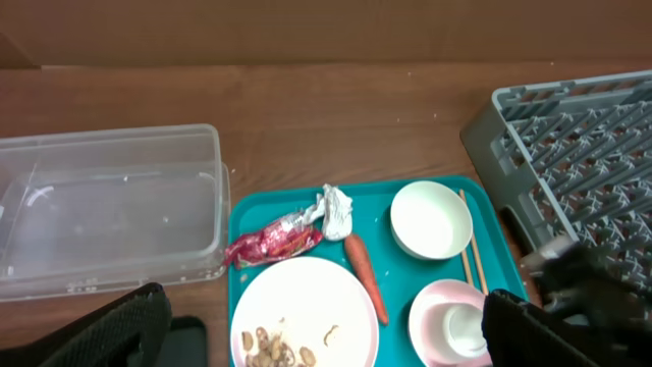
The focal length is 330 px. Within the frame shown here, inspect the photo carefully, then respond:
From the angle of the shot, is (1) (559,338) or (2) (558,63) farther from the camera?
(2) (558,63)

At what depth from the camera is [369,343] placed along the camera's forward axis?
1.396ft

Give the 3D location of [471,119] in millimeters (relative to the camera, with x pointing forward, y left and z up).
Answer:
(636, -278, 125)

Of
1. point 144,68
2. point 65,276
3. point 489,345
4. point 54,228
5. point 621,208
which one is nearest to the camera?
point 489,345

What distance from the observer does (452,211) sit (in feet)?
1.633

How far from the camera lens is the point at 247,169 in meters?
0.544

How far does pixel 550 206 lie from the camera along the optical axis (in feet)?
1.458

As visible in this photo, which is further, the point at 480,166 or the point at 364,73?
the point at 364,73

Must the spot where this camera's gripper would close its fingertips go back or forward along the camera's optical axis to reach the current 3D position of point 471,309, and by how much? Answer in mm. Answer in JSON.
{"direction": "forward", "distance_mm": 285}

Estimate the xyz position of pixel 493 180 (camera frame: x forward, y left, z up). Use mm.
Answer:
(544, -275, 6)

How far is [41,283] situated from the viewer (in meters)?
0.390

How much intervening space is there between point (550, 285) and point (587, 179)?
0.396m

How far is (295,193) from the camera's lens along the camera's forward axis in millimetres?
514

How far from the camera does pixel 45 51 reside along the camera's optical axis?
59.3cm

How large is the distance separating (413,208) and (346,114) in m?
0.221

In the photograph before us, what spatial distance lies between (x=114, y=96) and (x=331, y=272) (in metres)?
0.500

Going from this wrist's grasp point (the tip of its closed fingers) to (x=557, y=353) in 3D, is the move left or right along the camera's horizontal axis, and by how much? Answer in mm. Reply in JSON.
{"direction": "right", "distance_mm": 47}

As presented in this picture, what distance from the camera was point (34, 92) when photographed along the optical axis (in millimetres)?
584

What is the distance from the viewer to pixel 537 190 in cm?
47.0

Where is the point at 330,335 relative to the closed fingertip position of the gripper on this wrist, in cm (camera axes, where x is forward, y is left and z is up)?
(33.0, -0.6, -16.1)

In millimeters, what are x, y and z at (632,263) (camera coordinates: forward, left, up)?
(502, -468, -121)

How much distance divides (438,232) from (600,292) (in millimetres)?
253

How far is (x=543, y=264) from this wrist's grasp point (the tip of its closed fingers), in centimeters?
23.8

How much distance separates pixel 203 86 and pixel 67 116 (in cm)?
23.3

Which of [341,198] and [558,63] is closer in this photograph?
[341,198]

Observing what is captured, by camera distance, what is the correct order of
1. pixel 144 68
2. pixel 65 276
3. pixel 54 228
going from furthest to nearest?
pixel 144 68 → pixel 54 228 → pixel 65 276

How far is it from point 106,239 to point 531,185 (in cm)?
61.4
